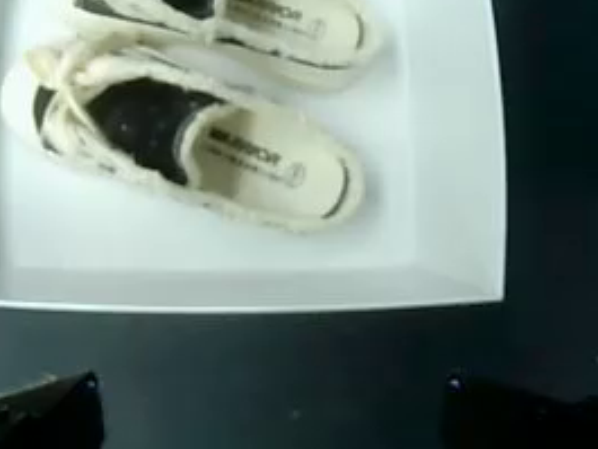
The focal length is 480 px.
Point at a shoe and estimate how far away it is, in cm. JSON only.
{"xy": [109, 107], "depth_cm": 27.6}
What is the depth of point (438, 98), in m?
0.283
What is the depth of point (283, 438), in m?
0.345
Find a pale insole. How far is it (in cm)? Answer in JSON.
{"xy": [260, 159], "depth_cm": 31.0}
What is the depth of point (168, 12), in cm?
27.3
